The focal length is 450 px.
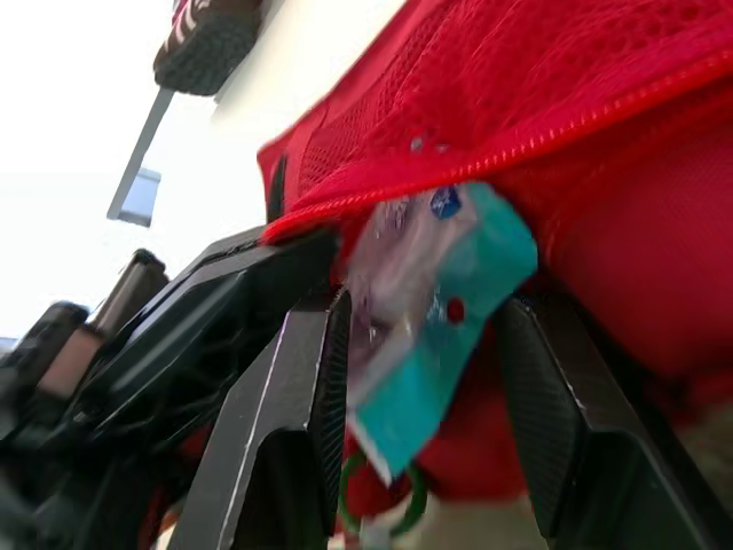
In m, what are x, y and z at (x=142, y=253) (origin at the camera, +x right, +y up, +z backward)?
(-0.078, 0.008, -0.153)

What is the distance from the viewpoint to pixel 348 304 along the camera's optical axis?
0.094 m

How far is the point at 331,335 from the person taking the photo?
0.072m

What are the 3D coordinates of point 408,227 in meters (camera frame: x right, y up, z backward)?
(0.009, 0.011, -0.097)

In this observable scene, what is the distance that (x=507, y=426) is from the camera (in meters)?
0.086

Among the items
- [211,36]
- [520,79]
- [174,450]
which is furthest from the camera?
[211,36]

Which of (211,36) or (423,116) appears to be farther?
(211,36)

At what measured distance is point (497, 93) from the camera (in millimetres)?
87

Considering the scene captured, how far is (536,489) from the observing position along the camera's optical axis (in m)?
0.070

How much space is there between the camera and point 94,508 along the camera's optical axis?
10.3cm

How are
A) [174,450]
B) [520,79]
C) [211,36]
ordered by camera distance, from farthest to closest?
1. [211,36]
2. [174,450]
3. [520,79]

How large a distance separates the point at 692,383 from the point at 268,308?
7.8cm

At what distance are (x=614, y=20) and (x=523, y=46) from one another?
0.018 metres

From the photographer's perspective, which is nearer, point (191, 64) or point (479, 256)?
point (479, 256)

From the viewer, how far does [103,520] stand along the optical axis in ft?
0.340

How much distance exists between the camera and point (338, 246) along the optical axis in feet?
0.334

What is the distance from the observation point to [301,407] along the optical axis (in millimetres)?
60

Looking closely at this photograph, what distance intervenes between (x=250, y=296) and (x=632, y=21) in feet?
0.273

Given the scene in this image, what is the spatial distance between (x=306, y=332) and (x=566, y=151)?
0.165ft

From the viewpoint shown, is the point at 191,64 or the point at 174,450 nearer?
the point at 174,450

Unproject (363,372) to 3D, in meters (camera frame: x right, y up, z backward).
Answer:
(-0.001, -0.022, -0.102)

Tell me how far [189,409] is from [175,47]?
17.34 inches

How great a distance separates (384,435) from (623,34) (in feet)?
0.285
